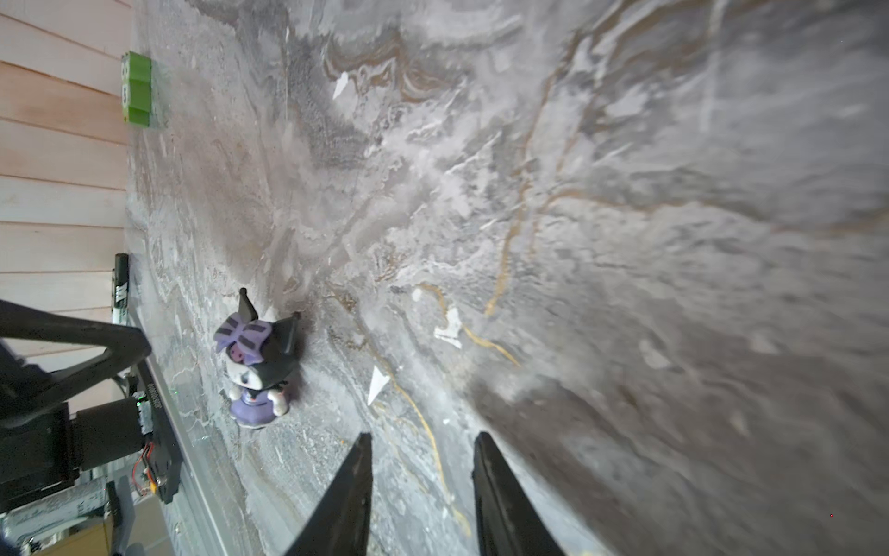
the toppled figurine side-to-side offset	left by 3.4 in
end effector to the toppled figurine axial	2.4 in
